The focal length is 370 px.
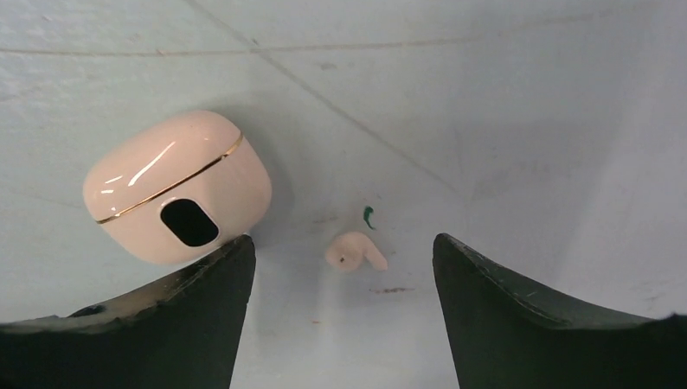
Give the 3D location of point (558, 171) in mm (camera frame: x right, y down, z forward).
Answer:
(98, -10, 169)

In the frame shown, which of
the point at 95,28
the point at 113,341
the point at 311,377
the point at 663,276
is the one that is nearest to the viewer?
the point at 113,341

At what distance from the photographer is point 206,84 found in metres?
0.12

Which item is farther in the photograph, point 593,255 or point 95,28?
point 593,255

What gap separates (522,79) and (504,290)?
0.09 meters

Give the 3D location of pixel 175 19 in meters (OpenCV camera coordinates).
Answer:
(-0.050, -0.052, 0.109)

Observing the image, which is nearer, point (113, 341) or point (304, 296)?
point (113, 341)

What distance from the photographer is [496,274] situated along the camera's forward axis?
0.10 meters

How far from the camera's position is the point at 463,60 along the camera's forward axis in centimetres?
13.4

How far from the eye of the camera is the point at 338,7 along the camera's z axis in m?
0.12

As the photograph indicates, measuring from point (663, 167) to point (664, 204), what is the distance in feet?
0.09

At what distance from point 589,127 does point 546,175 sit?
0.03 meters

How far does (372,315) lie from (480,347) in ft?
0.32

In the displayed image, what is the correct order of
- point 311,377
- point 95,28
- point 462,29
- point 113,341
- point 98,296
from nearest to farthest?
1. point 113,341
2. point 95,28
3. point 462,29
4. point 98,296
5. point 311,377

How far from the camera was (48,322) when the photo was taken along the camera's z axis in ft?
0.22

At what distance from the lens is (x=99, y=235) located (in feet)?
0.45

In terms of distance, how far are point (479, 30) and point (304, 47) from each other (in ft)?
0.20

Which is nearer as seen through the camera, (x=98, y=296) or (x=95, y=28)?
(x=95, y=28)

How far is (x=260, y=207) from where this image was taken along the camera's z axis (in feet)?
0.41

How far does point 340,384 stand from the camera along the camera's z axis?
0.21 metres

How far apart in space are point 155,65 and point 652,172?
0.22 meters

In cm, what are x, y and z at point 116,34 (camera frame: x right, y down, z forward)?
(-6.6, -4.7, 10.7)

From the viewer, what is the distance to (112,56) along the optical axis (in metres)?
0.11
